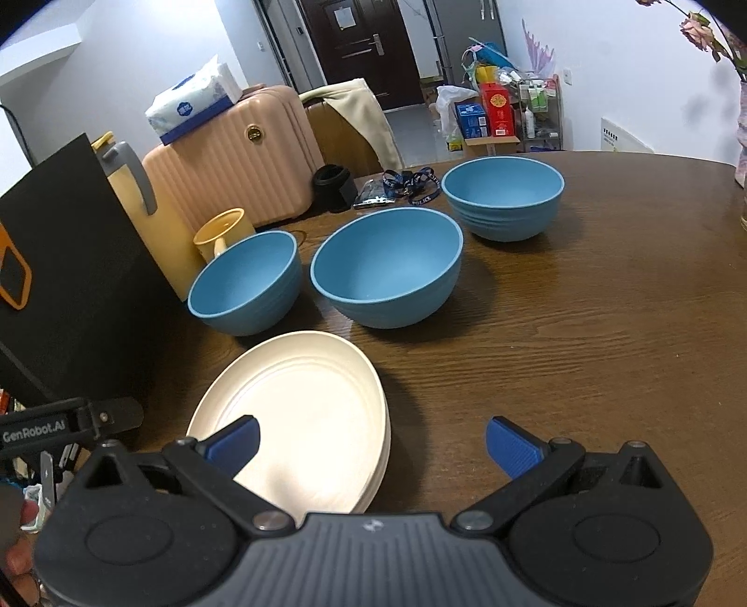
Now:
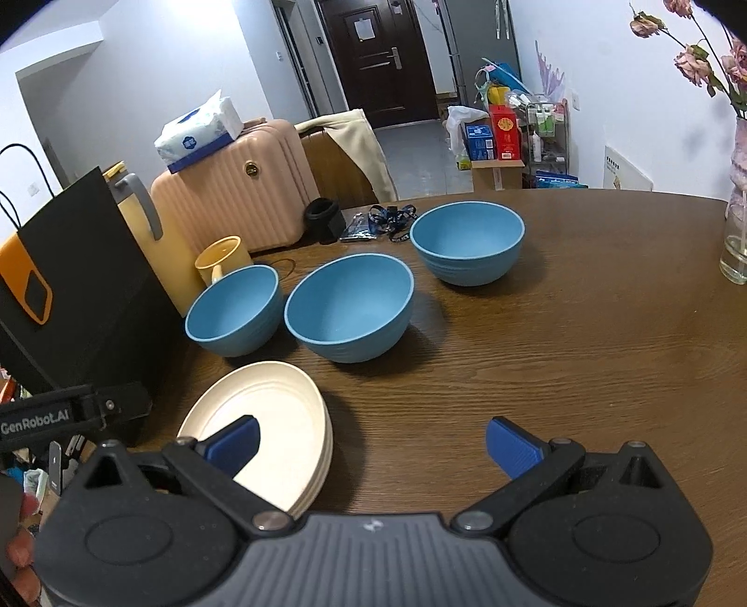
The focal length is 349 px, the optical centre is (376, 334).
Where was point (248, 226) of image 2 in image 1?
[250, 197]
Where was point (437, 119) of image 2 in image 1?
[422, 104]
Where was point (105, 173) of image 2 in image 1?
[93, 144]
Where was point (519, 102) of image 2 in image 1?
[510, 78]
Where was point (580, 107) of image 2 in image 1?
[572, 81]
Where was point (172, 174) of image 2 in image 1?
[164, 146]
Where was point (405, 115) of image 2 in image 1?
[390, 101]
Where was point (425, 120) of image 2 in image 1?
[410, 105]
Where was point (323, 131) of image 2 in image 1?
[323, 102]
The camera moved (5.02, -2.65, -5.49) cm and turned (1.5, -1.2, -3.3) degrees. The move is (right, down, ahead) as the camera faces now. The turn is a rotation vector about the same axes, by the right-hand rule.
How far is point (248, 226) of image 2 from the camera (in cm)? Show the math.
Match in image 1: (250, 197)
Lens distortion: too large to triangulate
Depth by eye: about 58.7 cm
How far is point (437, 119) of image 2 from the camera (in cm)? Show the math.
Match in image 1: (422, 104)
Lens distortion: too large to triangulate
Depth by eye: about 390.1 cm
